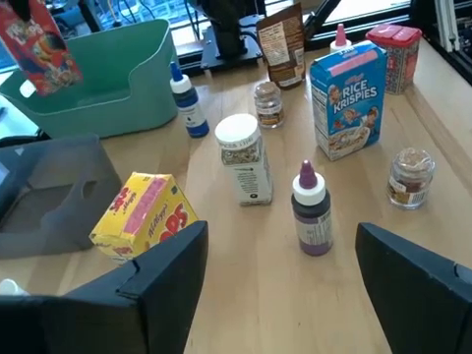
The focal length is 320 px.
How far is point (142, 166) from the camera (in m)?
0.49
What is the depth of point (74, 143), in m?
0.43
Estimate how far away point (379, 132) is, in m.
0.41
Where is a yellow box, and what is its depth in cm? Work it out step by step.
Location: (148, 211)
Edges: (93, 241), (179, 188)
Size in pixels = √((179 - 93)² + (241 - 188)²) = 101 px
Real size ≈ 8.2 cm
Depth = focal length · real size / size in pixels = 320 · 8.2 / 101 = 26.0 cm
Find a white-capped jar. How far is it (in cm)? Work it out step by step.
Location: (239, 137)
Edges: (224, 166), (266, 155)
Size in pixels = √((266 - 224)² + (166 - 155)²) = 43 px
Real size ≈ 4.6 cm
Depth = focal length · real size / size in pixels = 320 · 4.6 / 43 = 34.2 cm
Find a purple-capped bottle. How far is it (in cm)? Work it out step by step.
Location: (311, 195)
Edges: (294, 209), (330, 206)
Size in pixels = √((330 - 294)² + (209 - 206)²) = 36 px
Real size ≈ 3.2 cm
Depth = focal length · real size / size in pixels = 320 · 3.2 / 36 = 28.4 cm
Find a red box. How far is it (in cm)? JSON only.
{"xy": [396, 37], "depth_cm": 43.5}
